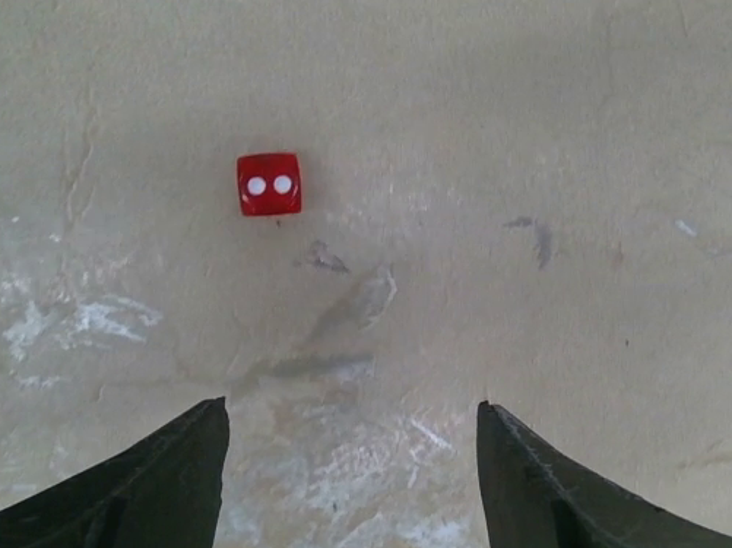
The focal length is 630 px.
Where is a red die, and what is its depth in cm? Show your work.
Position in the image: (269, 179)
Endpoints: (239, 187), (300, 181)
Apparent span = sqrt((300 - 239)**2 + (187 - 181)**2) = 61 px
Actual span ~ 1.7 cm
Depth = focal length * actual span / apparent span = 630 * 1.7 / 61 = 17.6 cm
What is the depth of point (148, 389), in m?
0.197
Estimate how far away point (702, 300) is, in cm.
22.5
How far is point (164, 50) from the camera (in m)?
0.182
